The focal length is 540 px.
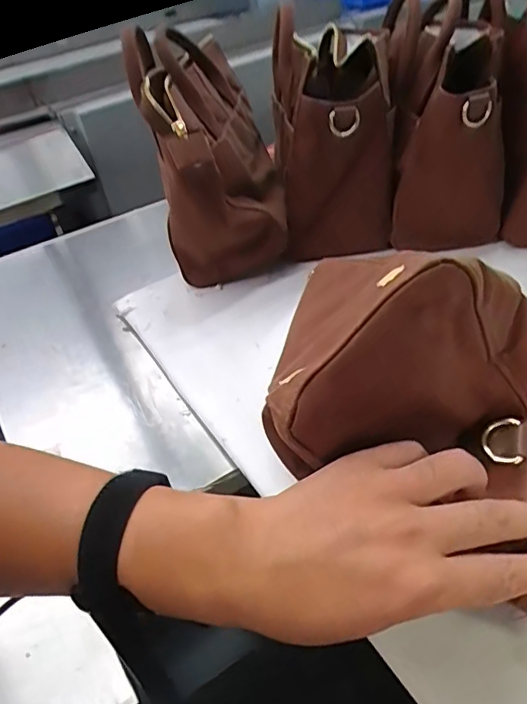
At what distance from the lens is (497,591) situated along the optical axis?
9.74 inches

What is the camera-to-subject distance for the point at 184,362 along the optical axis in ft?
1.78

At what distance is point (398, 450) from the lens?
0.906 ft

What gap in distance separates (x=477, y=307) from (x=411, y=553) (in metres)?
0.13

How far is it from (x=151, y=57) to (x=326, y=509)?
569 millimetres

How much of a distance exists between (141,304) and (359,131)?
0.29 m

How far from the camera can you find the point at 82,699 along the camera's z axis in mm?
607

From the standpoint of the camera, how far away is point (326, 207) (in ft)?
1.92

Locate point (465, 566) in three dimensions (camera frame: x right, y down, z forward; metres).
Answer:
(0.091, 0.096, 0.244)

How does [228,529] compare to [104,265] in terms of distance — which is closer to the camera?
[228,529]

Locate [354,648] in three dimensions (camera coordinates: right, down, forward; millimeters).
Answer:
(77, 250, 457)

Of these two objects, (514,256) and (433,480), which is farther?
(514,256)

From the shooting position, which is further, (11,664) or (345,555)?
(11,664)

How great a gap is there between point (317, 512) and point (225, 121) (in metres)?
0.51

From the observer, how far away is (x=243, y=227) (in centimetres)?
59.8

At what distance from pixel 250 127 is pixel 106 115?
472 millimetres

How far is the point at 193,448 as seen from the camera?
1.605 ft

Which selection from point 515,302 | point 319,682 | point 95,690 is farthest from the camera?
point 95,690

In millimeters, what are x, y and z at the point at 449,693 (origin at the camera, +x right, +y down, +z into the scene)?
(105, 192, 305)

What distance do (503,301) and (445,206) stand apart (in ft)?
0.92

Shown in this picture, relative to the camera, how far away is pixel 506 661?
1.030ft

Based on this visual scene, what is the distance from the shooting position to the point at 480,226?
0.59 meters

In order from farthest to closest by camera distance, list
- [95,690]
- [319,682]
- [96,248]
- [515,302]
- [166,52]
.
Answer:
[96,248] > [95,690] > [166,52] > [319,682] > [515,302]
